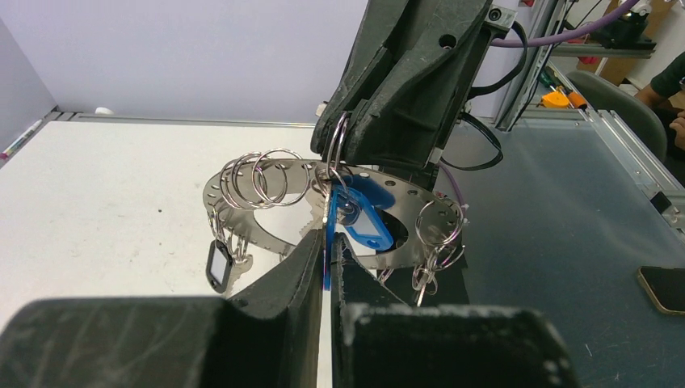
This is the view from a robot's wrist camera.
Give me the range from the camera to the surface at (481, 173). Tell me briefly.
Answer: In this image, the depth of the surface at (481, 173) is roughly 67.3 cm.
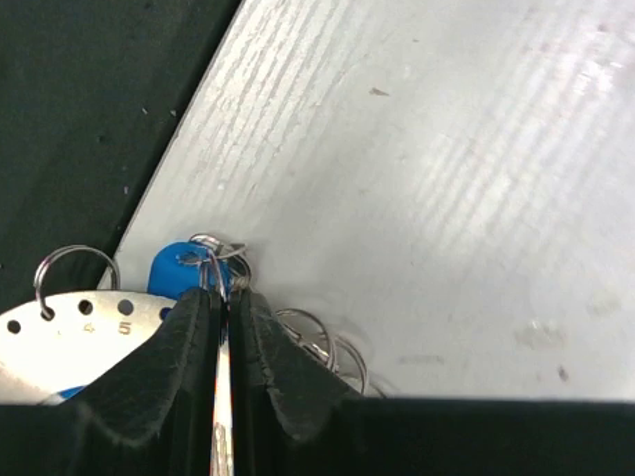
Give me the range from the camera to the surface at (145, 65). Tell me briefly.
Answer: In this image, the depth of the surface at (145, 65) is roughly 15.6 cm.
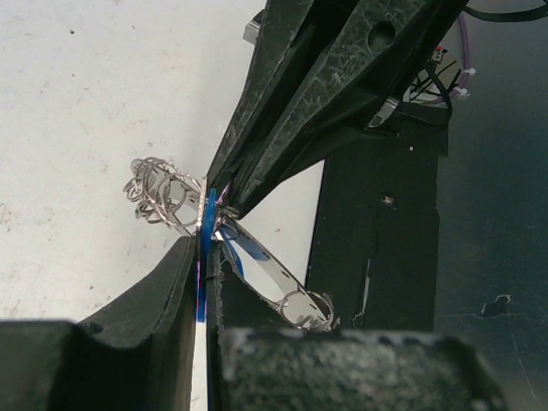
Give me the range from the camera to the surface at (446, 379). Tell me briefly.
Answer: In this image, the depth of the surface at (446, 379) is roughly 3.3 cm.
